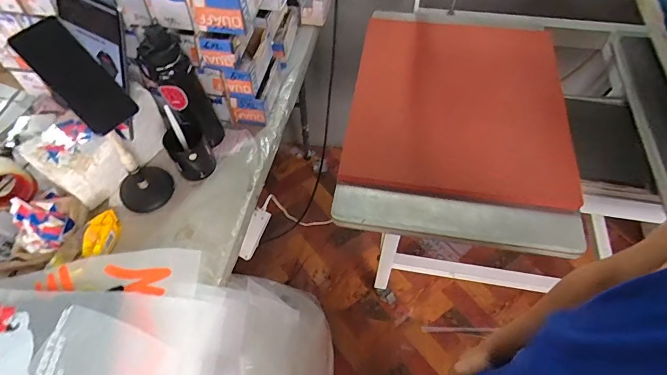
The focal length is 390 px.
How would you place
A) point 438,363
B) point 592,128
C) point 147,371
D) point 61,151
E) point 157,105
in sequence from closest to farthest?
point 147,371
point 61,151
point 157,105
point 592,128
point 438,363

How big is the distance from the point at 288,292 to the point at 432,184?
51.8 cm

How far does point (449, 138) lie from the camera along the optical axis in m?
0.997

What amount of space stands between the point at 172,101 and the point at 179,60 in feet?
0.273

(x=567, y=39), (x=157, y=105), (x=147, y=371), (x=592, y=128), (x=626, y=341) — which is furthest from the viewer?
(x=567, y=39)

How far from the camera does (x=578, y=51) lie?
1.191 meters

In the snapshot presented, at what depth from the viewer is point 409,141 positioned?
1.017m

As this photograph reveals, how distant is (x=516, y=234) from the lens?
63.0cm

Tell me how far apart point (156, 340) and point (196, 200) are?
30.8 centimetres

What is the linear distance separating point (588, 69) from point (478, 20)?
399 mm

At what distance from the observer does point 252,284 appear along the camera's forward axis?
948 millimetres

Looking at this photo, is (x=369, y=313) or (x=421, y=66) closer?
(x=421, y=66)

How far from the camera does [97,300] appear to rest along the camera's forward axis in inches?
24.23

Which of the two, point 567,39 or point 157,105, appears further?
point 567,39

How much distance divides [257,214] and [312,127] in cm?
109.1

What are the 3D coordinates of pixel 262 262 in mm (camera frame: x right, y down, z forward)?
(-289, 307, 1586)

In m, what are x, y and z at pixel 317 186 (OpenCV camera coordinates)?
(-0.075, -0.002, 1.789)

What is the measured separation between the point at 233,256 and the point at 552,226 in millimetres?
556

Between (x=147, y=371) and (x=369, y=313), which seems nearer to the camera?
(x=147, y=371)

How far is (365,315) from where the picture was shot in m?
1.452

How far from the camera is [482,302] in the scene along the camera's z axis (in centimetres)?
149.0

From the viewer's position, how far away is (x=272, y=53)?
983mm

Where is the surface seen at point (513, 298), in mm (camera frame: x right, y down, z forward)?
(668, 414, 1468)
